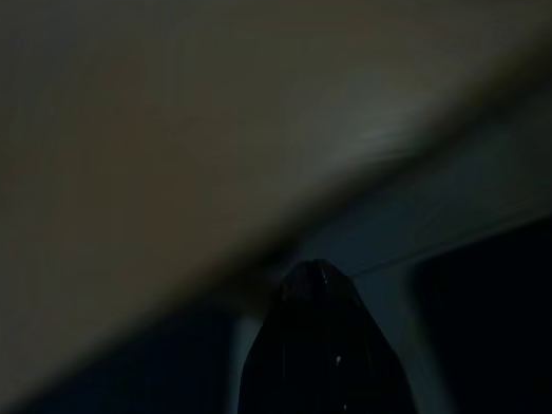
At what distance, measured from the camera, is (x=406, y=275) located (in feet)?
2.611

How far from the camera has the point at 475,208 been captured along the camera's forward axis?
0.773m

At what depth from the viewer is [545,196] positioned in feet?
2.444

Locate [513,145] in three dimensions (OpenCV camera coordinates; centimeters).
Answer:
(42.9, -11.1, 77.6)

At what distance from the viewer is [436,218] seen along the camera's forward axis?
795mm

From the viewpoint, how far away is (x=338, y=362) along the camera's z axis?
0.227ft

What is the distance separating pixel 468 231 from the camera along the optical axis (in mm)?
768

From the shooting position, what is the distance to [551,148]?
75.8 cm

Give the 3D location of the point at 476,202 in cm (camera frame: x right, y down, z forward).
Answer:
(36.3, -0.8, 77.5)

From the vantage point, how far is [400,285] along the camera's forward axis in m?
0.797

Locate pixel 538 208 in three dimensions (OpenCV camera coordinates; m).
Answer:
(0.458, 0.003, 0.743)

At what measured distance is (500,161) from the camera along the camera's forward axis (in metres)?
0.777
